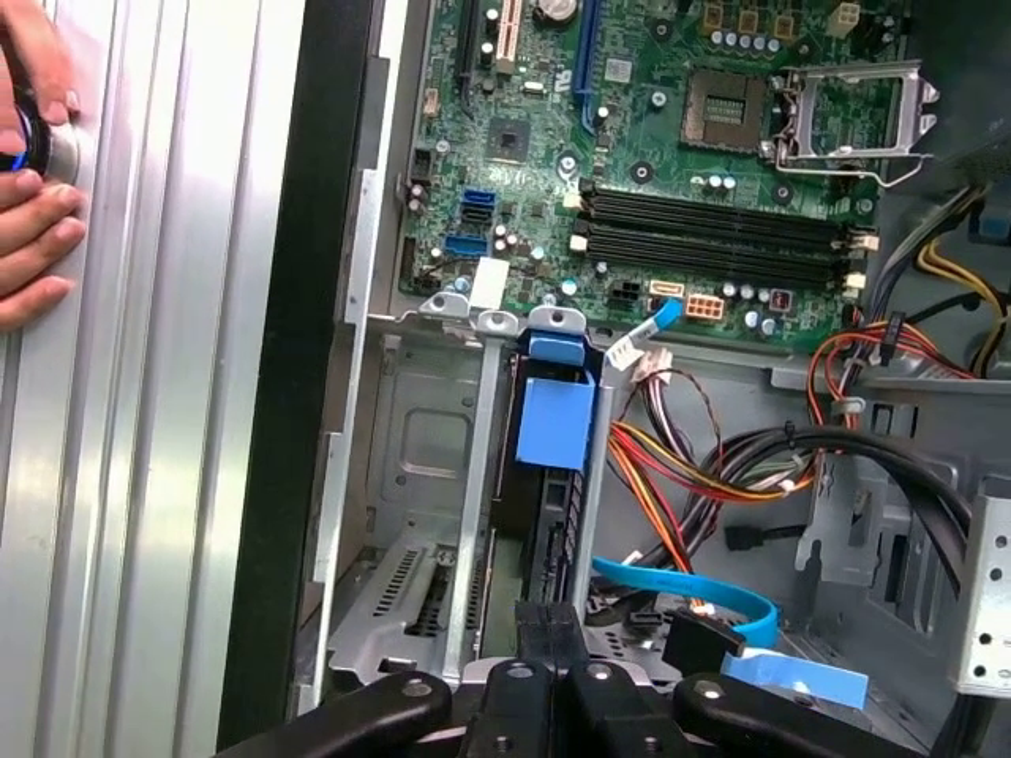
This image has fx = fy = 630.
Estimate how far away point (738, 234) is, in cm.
32.5
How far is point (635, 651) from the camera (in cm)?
28.9
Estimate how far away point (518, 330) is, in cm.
19.1
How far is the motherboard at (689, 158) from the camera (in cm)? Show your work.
Actual size: about 24.5 cm
Edge pixels: (418, 128), (878, 179)
Size in pixels = sqrt((878 - 418)^2 + (179 - 128)^2) = 463 px
Depth = focal length * actual size / size in pixels = 630 * 24.5 / 463 = 33.3 cm
